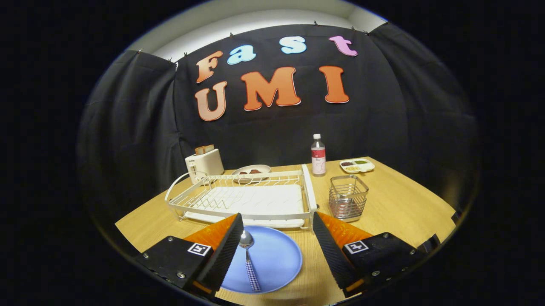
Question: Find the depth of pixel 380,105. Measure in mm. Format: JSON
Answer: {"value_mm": 609}

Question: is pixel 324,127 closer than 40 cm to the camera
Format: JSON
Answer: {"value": false}

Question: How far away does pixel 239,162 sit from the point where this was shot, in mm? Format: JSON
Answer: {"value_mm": 919}

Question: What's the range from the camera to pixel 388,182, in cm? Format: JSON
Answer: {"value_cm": 36}

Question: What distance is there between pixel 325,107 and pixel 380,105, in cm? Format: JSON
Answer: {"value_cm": 37}

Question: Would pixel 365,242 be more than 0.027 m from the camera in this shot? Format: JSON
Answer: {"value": true}

